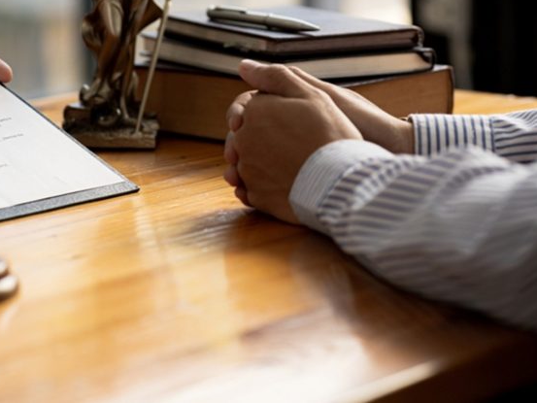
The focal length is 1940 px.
Check whether the distance from the camera to the hardcover book at (218,94) exceeds 12 feet.
Answer:
nope
Camera-to-pixel (58,212) range? No need to be exact. Spell it out.
Answer:
four feet
camera to pixel (421,234) distance pls
No need to be exact. Spell it out.
Answer:
four feet
Need to know the nearer one: pixel (100,261) or pixel (208,38).
Answer:
pixel (100,261)
Please give distance of pixel (208,38) from pixel (58,212). No need to be exact. Spell it out.
Answer:
one foot
